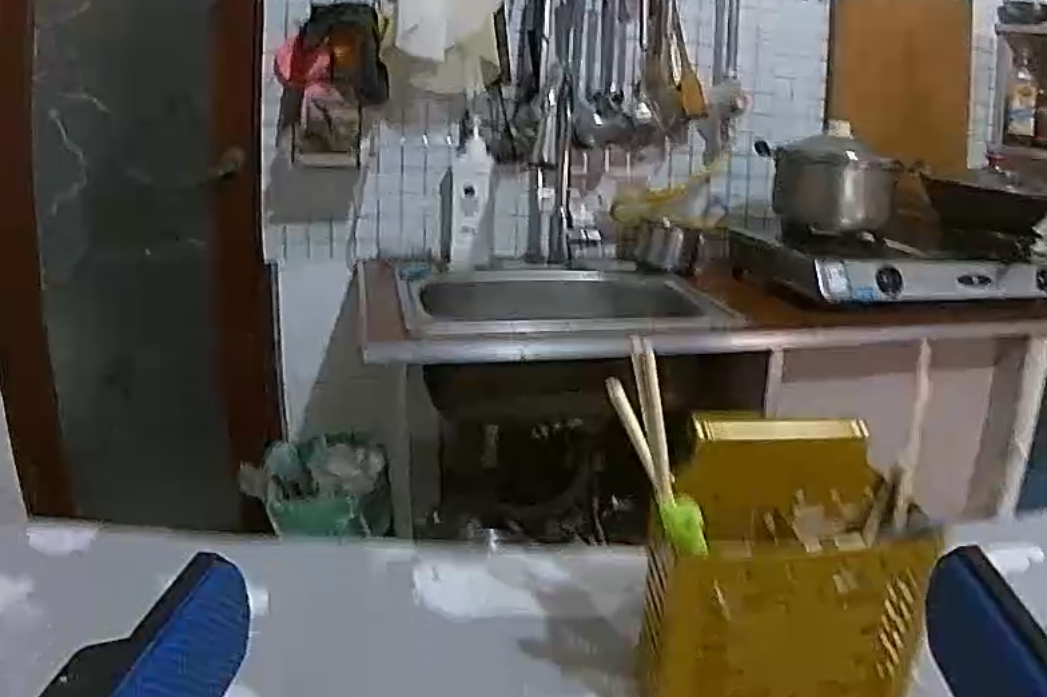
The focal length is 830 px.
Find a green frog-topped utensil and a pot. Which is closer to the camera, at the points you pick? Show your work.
Green frog-topped utensil: at (684, 524), depth ≈ 40.1 cm
Pot: at (831, 187), depth ≈ 142.5 cm
Depths: 40.1 < 142.5
Closer: green frog-topped utensil
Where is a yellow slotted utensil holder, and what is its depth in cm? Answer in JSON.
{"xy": [777, 654], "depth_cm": 40.4}
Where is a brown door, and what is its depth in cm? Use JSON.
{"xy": [136, 120], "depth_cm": 142.8}
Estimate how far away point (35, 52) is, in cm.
132.5
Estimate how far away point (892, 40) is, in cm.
176.7
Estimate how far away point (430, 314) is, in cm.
127.5
